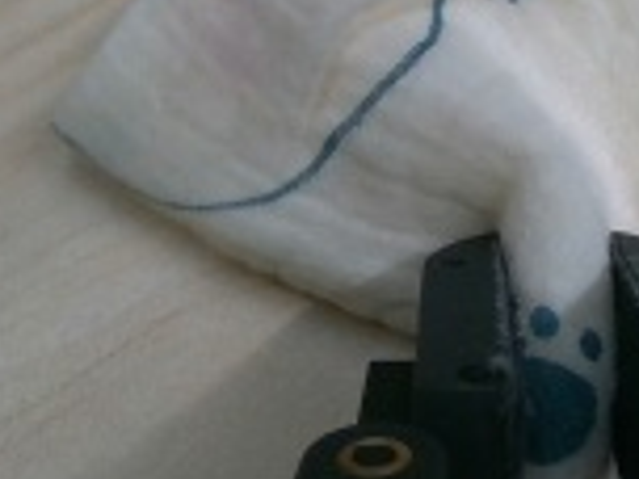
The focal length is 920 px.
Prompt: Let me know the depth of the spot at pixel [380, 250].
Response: 3.9 inches, roughly.

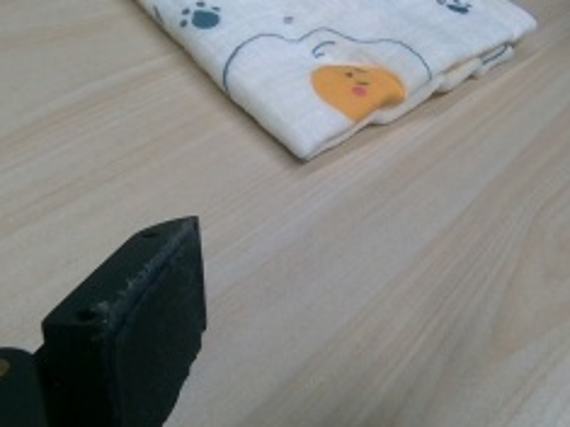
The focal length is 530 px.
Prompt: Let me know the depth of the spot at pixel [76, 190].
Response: 6.5 inches, roughly.

